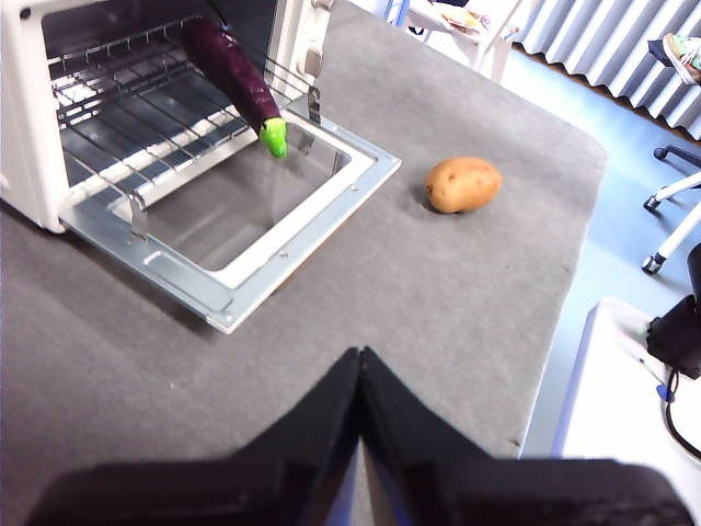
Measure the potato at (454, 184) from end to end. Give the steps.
Real size: about 8.7 cm
Edges: (426, 184), (501, 184)
Apparent size = 501 - 426 = 75 px
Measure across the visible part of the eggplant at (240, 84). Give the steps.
Real size: about 3.5 cm
Edges: (228, 95), (257, 70)
Apparent size = sqrt((257 - 228)^2 + (95 - 70)^2) = 38 px
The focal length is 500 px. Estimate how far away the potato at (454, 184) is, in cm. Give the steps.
Distance from the camera = focal length * real size / apparent size = 500 * 8.7 / 75 = 58.0 cm
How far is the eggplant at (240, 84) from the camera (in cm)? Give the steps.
Distance from the camera = focal length * real size / apparent size = 500 * 3.5 / 38 = 46.1 cm
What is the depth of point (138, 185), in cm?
41.9
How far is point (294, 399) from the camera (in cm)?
37.8
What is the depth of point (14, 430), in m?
0.311
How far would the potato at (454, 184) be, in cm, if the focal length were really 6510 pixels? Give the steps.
Distance from the camera = focal length * real size / apparent size = 6510 * 8.7 / 75 = 755.2 cm
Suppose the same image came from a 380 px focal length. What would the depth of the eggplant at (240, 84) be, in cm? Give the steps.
Distance from the camera = focal length * real size / apparent size = 380 * 3.5 / 38 = 35.0 cm
